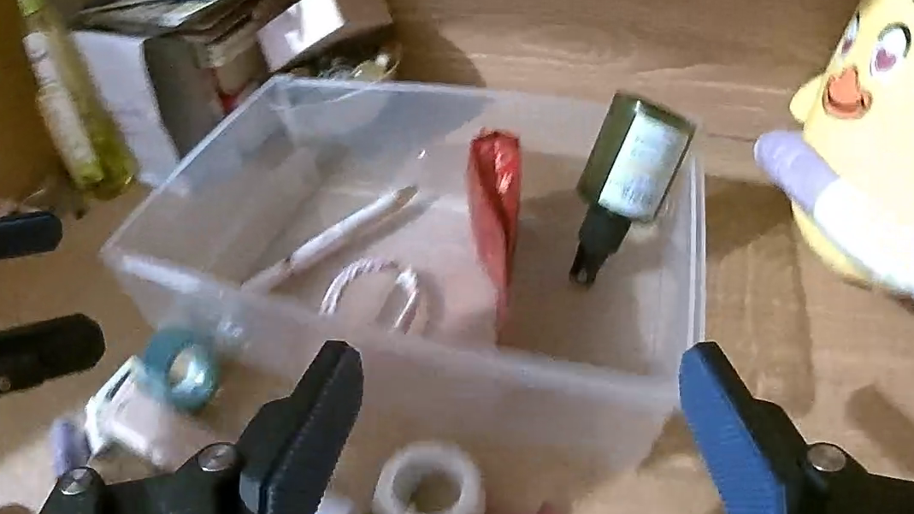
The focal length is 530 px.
**Question:** What's the z-distance of the bottle at <639, 150> from the camera in cm? Tell me briefly.
**Answer:** Roughly 22.4 centimeters from the viewpoint.

**Question:** I'd like to know the width of the bottle at <639, 150>. Use cm. Tell me briefly.
**Answer:** 3.9 centimeters, roughly.

